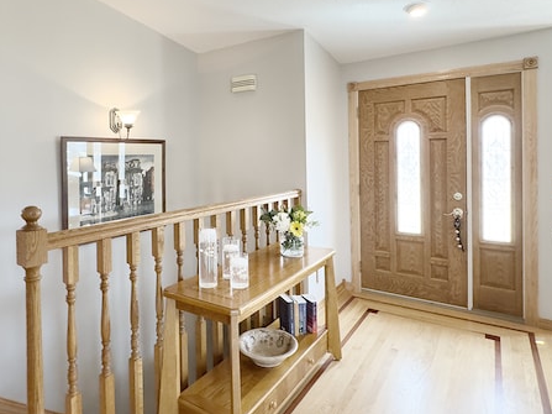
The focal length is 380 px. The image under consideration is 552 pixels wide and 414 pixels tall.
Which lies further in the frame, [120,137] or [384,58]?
[384,58]

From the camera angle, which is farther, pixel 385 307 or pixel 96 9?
pixel 385 307

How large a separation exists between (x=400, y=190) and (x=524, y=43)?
57.0 inches

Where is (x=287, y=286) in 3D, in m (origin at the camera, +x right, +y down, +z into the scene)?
(0.05, 0.40, 1.92)

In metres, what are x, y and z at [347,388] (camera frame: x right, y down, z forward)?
(0.40, 1.05, 2.26)

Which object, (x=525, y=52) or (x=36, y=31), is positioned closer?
(x=36, y=31)

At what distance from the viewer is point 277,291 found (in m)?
1.82

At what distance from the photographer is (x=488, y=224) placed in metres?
3.46

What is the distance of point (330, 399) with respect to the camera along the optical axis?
84.4 inches

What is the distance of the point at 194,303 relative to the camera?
1.60 meters

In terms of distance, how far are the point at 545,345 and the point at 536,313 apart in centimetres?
38

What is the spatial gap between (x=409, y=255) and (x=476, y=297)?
625mm

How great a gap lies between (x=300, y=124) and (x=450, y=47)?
151 centimetres

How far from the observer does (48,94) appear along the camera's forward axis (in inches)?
94.3

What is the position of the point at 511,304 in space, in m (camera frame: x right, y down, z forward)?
(1.93, 0.81, 3.40)

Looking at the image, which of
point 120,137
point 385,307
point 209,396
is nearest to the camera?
point 209,396

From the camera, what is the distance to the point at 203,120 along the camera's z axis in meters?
3.62

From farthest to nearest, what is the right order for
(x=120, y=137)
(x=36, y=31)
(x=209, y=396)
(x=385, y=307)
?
(x=385, y=307) > (x=120, y=137) > (x=36, y=31) > (x=209, y=396)

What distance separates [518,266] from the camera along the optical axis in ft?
11.0

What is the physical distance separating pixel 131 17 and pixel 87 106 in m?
0.90

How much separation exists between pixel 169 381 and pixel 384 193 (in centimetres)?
279

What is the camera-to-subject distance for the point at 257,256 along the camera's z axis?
7.95 ft

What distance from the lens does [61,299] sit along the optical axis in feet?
7.98
